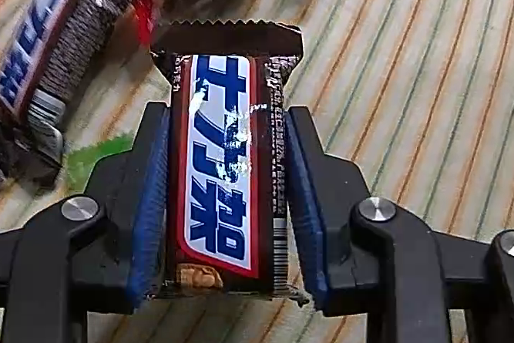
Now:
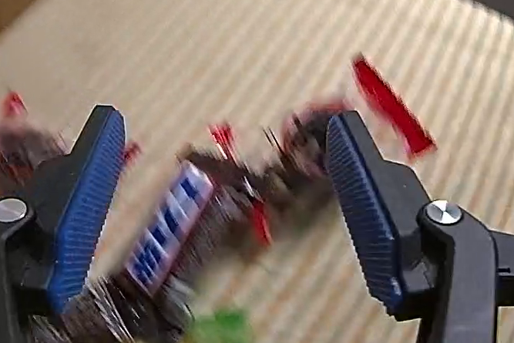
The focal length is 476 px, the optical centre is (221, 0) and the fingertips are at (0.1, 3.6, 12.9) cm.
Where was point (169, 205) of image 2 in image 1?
[38, 8]
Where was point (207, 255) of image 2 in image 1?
[74, 57]
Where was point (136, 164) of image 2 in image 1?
out of view
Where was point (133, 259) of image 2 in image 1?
[1, 76]
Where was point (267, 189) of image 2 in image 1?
out of view
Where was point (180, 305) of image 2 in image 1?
[50, 128]
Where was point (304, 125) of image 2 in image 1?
out of view
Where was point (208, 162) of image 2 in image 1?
out of view
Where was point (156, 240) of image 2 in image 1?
[23, 50]
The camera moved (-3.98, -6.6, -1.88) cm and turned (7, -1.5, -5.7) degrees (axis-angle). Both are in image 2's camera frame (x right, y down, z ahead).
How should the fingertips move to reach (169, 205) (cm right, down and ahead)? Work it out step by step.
Match in image 1: (38, 8)
Lens distortion: too large to triangulate
Depth: about 17.5 cm
Right of the camera: about -2.1 cm
Down from the camera: about 8.1 cm
From the fingertips = (right, down, depth) - fingertips = (-2.1, 8.1, 17.5) - (0.1, 3.6, 12.9) = (-2.2, 4.5, 4.6) cm
Would the fingertips close on that exact spot? no
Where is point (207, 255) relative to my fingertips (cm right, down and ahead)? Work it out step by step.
Match in image 1: (74, 57)
Lens distortion: too large to triangulate
Depth: about 16.3 cm
Right of the camera: about -0.5 cm
Down from the camera: about 9.8 cm
From the fingertips = (right, down, depth) - fingertips = (-0.5, 9.8, 16.3) - (0.1, 3.6, 12.9) = (-0.6, 6.2, 3.4) cm
Would the fingertips close on that exact spot? no
